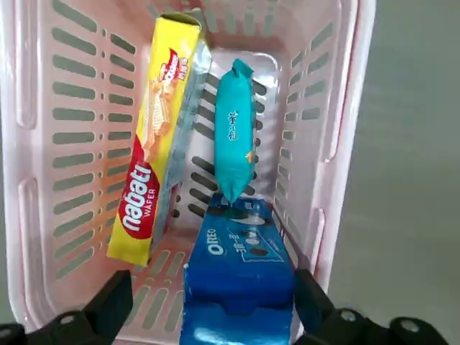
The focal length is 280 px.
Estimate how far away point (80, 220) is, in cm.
22.4
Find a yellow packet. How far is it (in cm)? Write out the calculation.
Location: (159, 168)
Edge pixels: (135, 264), (188, 14)
Span in pixels = sqrt((188 - 135)^2 + (264 - 14)^2) = 256 px
True span: about 20.4 cm
Distance = focal length * true span / span in pixels = 280 * 20.4 / 256 = 22.3 cm
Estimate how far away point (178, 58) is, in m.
0.20
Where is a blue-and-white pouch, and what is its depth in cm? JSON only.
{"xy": [241, 269], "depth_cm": 14.6}
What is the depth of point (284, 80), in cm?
28.2
